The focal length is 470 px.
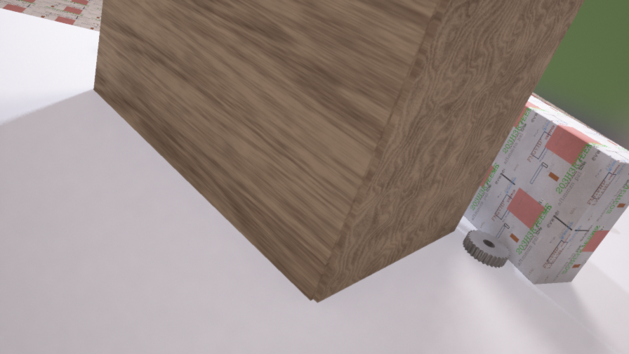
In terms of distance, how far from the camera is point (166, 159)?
1.482ft

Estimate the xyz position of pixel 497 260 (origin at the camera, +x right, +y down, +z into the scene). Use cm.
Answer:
(18.5, 8.4, 47.4)

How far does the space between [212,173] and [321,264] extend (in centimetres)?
13.4

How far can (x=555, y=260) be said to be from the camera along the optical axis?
46.1 centimetres

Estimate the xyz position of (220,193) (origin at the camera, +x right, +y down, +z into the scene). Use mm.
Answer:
(-81, 14, 403)

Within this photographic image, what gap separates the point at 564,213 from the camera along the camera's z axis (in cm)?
44.8

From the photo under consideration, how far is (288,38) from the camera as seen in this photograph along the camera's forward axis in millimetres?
324

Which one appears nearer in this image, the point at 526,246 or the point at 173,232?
the point at 173,232

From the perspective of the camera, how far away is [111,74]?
50.0 cm

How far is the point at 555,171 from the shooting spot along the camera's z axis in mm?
459

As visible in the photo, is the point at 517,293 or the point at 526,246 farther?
the point at 526,246

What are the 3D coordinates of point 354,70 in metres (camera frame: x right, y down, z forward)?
(0.025, -0.066, 0.291)

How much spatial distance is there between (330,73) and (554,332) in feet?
1.00

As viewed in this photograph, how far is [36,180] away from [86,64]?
0.27 metres

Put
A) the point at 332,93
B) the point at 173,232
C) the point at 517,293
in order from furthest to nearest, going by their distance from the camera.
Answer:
the point at 517,293 → the point at 173,232 → the point at 332,93

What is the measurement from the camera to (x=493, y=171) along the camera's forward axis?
52.4 cm

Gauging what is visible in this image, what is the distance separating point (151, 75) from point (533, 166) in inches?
15.40

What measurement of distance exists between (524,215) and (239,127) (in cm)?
31.0

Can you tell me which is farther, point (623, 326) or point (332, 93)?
point (623, 326)

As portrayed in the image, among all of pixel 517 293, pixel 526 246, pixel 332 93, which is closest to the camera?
pixel 332 93

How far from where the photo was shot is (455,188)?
436 mm

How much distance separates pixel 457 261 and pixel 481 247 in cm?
3.5

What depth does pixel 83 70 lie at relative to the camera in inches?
22.43
